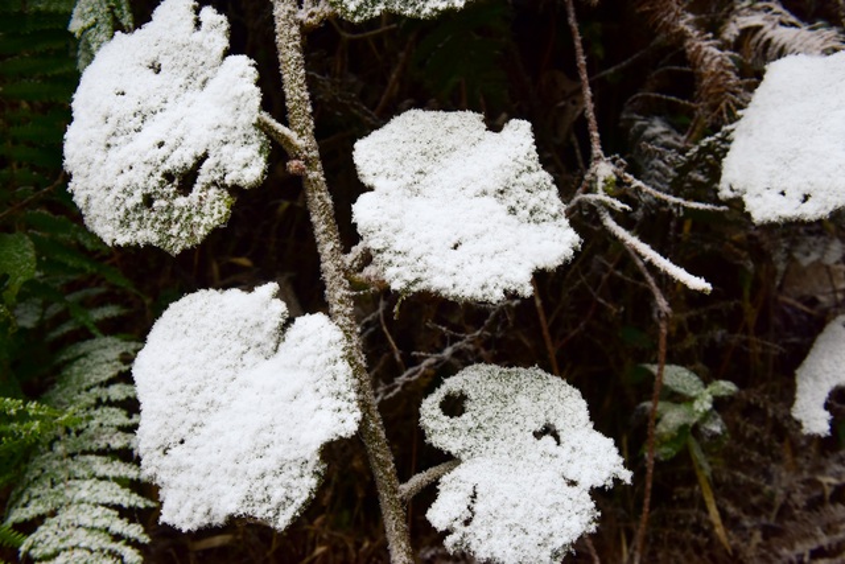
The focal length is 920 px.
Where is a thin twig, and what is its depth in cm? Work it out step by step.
Location: (654, 255)
Edge pixels: (598, 215), (709, 292)
Apparent span = √((709 - 598)² + (292 - 215)²) = 135 px
True span ≈ 5.6 cm
Distance from the camera = focal length × true span / apparent span = 920 × 5.6 / 135 = 38.2 cm
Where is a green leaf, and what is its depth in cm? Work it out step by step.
Location: (679, 379)
Edge pixels: (643, 365), (703, 391)
Apparent span = √((703 - 643)² + (391 - 365)²) = 65 px
True span ≈ 3.8 cm
Distance from the camera = focal length × true span / apparent span = 920 × 3.8 / 65 = 53.8 cm
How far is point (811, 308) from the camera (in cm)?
61.1
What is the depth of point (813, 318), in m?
0.60
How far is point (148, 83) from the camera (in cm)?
39.7
